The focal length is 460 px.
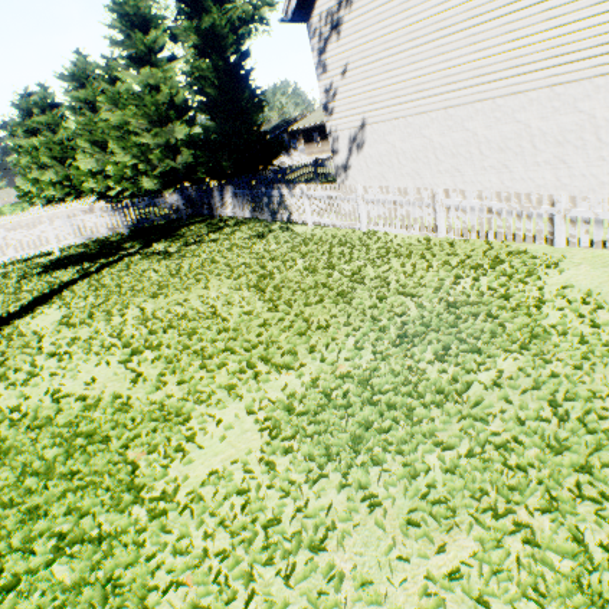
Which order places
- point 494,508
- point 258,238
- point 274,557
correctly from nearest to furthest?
point 494,508 < point 274,557 < point 258,238

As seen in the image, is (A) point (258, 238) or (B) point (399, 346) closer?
(B) point (399, 346)

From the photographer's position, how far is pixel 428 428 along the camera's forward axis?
388 centimetres

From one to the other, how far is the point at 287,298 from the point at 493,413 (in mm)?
4431

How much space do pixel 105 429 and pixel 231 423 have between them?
4.69 ft

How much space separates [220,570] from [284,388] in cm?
198

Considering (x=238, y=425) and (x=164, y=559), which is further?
(x=238, y=425)

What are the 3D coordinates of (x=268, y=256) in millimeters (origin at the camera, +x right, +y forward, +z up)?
(-788, 10887, 1158)

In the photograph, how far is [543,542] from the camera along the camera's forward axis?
2.73 meters

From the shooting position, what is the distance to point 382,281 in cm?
739

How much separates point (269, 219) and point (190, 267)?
5.21 metres

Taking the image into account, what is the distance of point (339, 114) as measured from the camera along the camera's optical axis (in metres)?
13.0

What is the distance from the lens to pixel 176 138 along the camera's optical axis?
29.6 metres

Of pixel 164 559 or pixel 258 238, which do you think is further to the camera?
pixel 258 238

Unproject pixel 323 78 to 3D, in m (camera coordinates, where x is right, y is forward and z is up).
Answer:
(0.57, 12.99, 6.68)

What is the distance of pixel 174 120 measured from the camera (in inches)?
1114

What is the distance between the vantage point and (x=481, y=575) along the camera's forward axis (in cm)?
272

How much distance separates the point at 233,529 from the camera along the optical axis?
11.3ft

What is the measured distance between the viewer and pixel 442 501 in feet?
10.6

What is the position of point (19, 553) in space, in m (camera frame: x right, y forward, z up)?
(-1.99, 3.75, -1.74)

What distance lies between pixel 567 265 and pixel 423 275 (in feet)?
7.07

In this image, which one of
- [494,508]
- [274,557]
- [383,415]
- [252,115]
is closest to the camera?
[494,508]

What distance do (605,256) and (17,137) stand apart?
67441mm
